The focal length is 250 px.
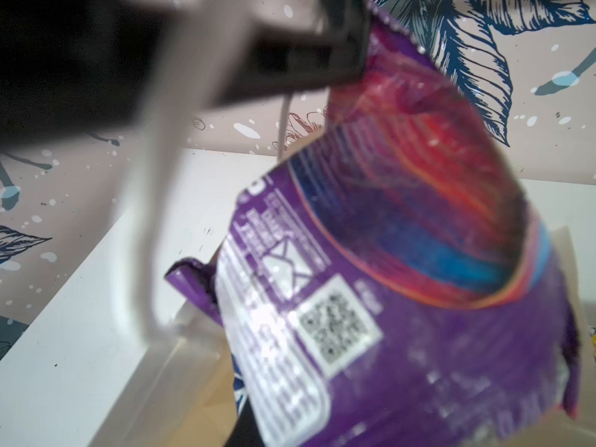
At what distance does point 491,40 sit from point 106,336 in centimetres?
69.7

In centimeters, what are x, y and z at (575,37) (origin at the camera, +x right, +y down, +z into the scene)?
(34.1, -21.4, 30.4)

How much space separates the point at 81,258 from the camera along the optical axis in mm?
568

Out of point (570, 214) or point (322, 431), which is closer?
point (322, 431)

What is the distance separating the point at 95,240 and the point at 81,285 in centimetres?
15.1

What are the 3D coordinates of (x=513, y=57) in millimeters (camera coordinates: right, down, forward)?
(292, -212, 337)

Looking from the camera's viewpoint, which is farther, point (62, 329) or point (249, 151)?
point (249, 151)

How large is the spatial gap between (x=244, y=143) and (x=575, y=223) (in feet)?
2.034

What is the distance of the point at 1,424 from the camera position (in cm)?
35.9

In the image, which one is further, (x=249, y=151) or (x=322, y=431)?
(x=249, y=151)

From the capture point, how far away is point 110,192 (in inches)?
23.71

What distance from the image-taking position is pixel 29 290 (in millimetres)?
494

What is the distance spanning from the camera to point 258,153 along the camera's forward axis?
61.8cm

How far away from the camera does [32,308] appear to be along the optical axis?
50.1cm

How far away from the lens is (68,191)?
1.726ft

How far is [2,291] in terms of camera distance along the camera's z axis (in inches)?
18.00

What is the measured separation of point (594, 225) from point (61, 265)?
0.953 m
